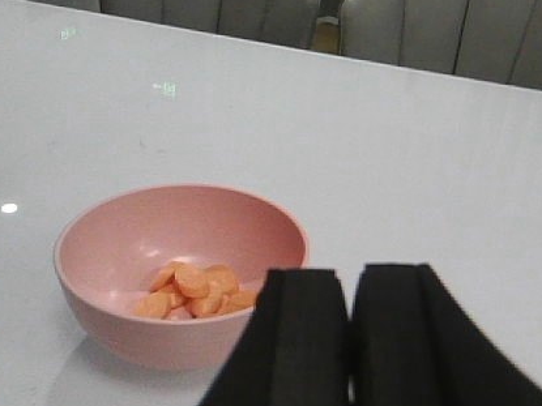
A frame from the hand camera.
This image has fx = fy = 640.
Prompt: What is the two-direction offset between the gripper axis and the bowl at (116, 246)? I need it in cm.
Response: left: 13.4 centimetres / down: 12.4 centimetres

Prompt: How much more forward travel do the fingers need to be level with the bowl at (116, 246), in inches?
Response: 9.4 inches

